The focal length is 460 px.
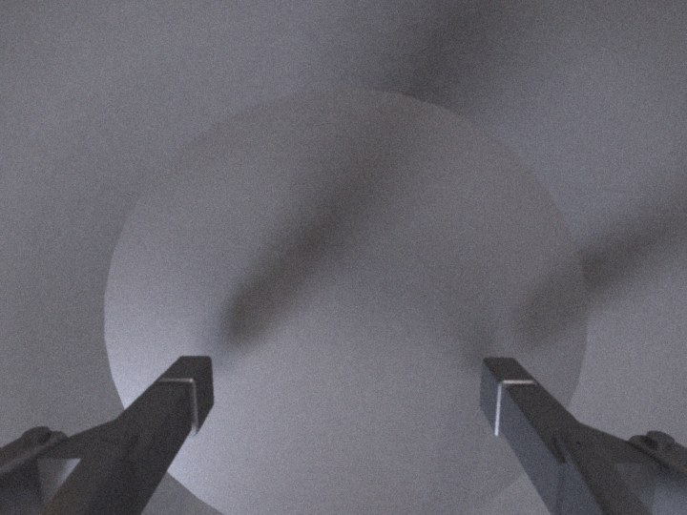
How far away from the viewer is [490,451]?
145 mm

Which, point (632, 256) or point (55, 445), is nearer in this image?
point (55, 445)

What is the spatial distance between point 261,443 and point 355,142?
0.320ft

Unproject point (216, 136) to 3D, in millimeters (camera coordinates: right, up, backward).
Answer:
(-35, 33, -125)

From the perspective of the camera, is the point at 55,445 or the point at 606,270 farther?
the point at 606,270

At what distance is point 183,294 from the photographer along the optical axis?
0.135m

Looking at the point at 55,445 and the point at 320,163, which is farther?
the point at 320,163

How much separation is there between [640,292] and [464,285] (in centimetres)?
4.9

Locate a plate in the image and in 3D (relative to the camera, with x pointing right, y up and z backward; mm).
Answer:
[343, 235], at (0, 6, -131)

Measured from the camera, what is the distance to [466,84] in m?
0.120

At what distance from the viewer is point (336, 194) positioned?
0.128 m

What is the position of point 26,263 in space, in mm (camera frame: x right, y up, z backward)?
(-88, -2, -127)

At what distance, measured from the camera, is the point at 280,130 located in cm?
12.5

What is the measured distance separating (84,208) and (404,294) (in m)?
0.093

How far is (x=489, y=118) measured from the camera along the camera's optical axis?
0.404 feet

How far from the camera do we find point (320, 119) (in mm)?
124

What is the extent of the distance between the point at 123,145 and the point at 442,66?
87mm

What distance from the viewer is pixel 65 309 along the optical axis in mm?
133
